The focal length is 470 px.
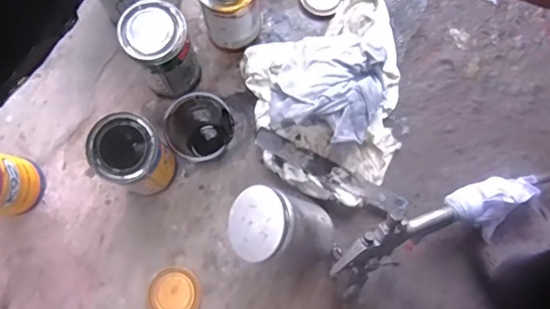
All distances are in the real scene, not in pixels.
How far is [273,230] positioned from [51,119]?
0.347m

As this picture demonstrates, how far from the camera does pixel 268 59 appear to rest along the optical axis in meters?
0.593

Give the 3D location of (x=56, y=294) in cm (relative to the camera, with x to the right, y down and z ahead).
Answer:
(-27.4, 17.5, 57.8)

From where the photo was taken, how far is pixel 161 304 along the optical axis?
1.846ft

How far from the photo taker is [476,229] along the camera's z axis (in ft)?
1.908

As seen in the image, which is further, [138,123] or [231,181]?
[231,181]

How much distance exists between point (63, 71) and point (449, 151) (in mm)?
527

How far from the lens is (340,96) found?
0.529m

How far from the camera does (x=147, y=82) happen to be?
0.618m

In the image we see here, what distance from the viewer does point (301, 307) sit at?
0.582 metres

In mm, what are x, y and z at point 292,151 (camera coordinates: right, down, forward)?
(21, -4, 590)

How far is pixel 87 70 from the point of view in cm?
62.7

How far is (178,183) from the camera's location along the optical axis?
595 mm

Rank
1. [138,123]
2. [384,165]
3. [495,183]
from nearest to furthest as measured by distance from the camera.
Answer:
[138,123] → [495,183] → [384,165]

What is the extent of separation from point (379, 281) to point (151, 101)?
372 millimetres

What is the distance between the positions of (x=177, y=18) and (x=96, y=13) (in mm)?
197

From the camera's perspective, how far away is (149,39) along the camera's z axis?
49.6cm

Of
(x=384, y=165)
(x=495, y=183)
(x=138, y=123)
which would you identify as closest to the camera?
(x=138, y=123)

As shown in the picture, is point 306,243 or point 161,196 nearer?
point 306,243

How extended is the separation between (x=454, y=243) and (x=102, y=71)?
0.513 meters

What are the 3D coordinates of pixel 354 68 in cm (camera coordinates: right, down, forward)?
(9.1, -9.8, 53.9)

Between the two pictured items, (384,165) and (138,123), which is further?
(384,165)

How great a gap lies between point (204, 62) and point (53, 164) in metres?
0.237
